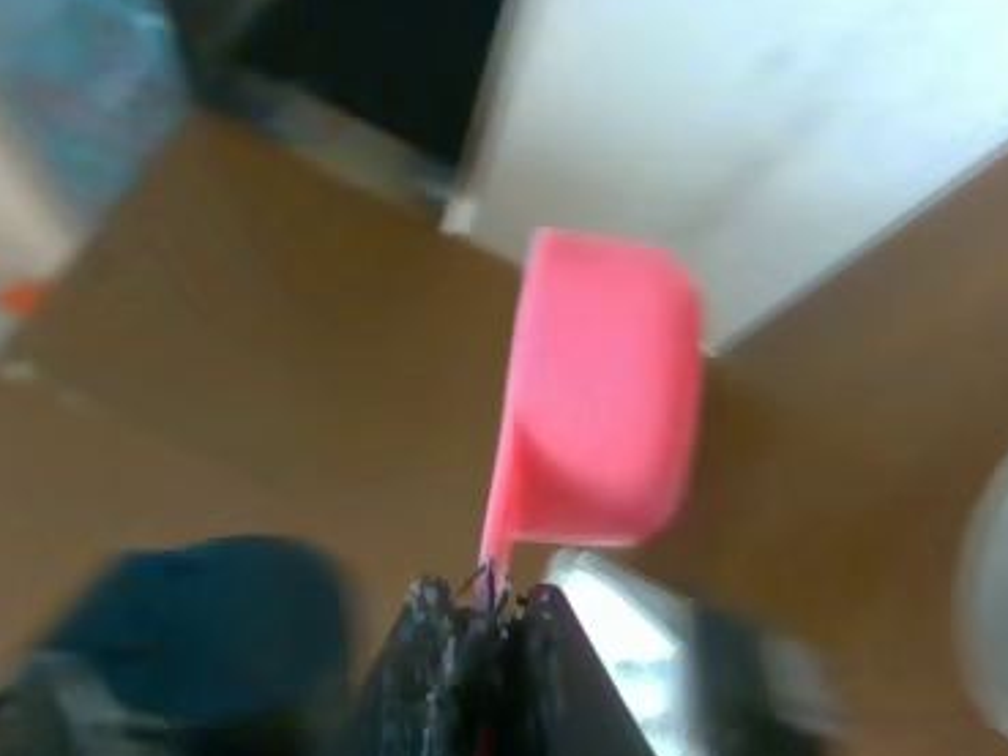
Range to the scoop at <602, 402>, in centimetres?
10.9 centimetres.
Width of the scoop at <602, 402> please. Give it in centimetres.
2.5 centimetres.
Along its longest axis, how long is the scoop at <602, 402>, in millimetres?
39 millimetres.
